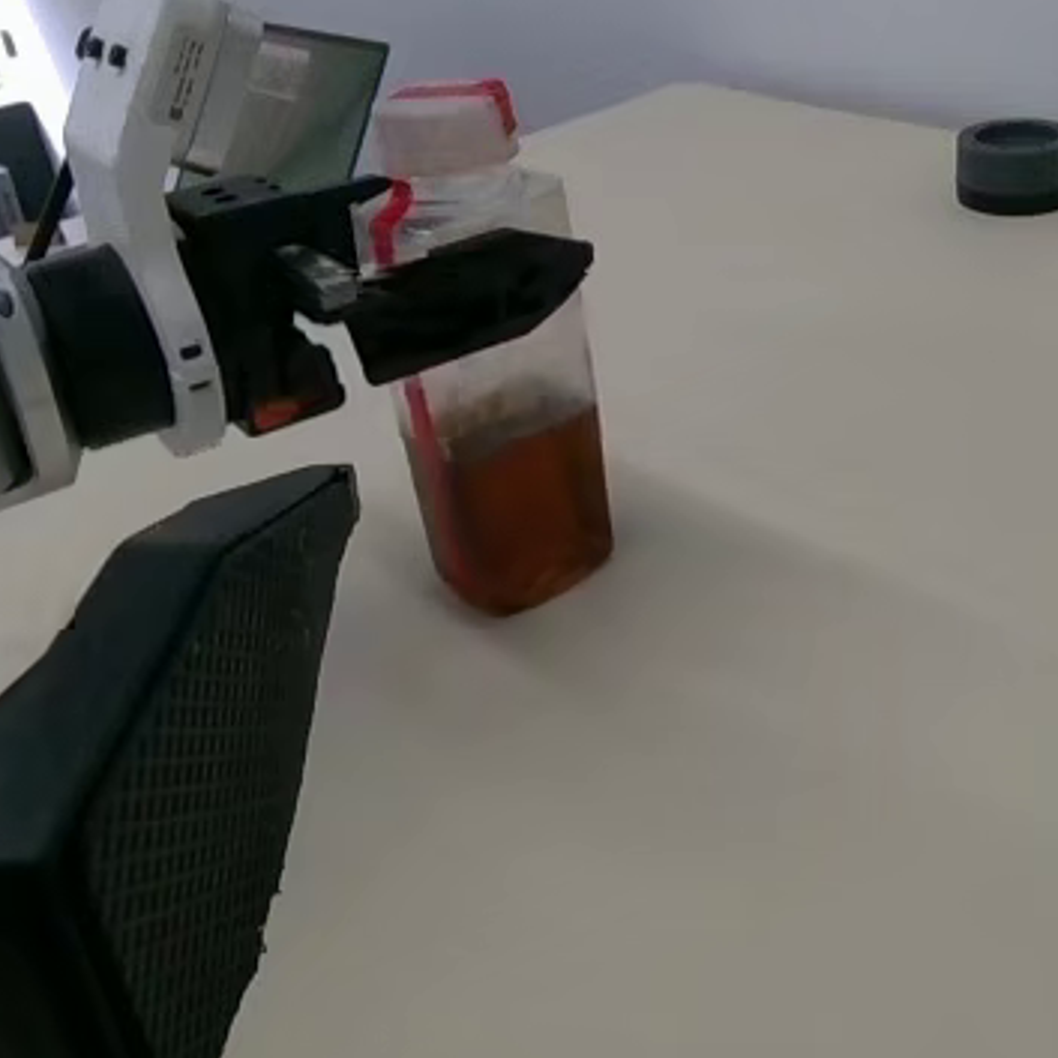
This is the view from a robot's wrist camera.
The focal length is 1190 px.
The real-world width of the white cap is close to 0.023 m.
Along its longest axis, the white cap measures 0.035 m.
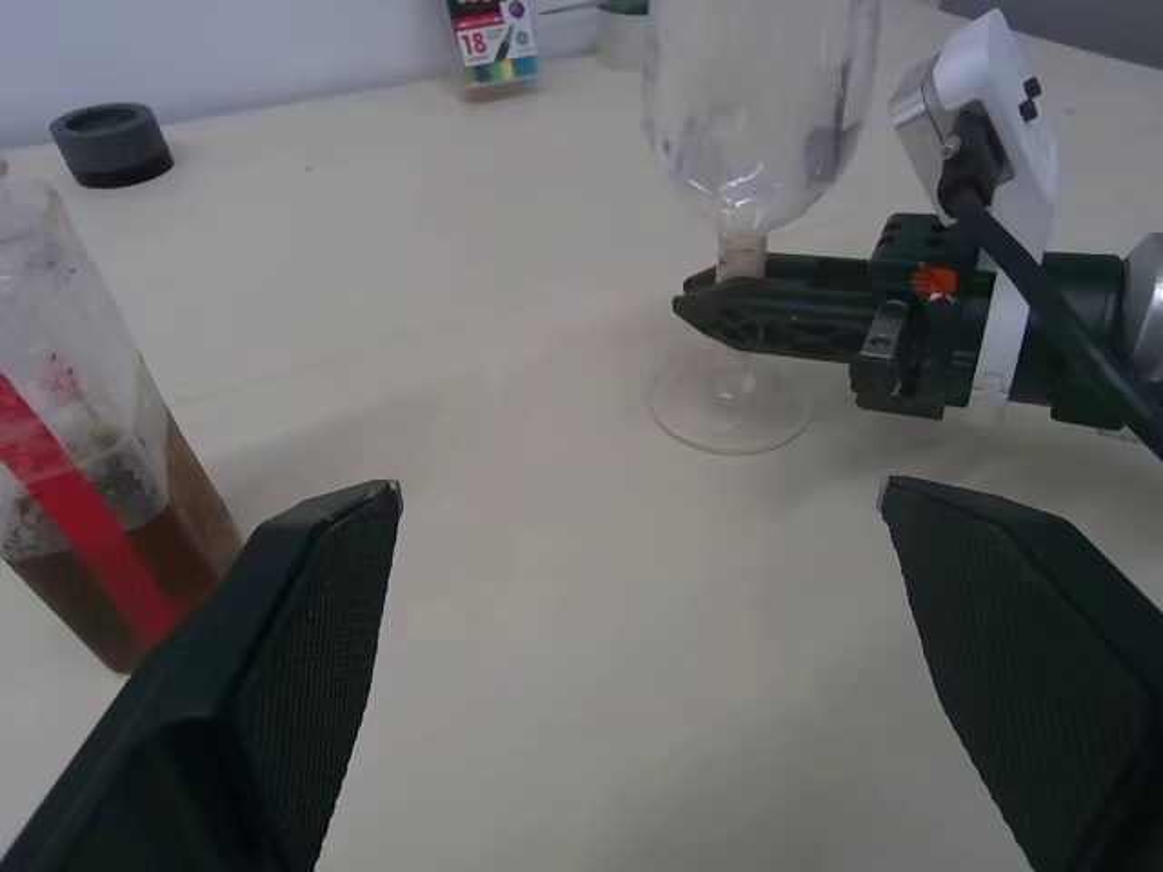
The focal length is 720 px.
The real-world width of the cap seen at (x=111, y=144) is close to 0.059 m.
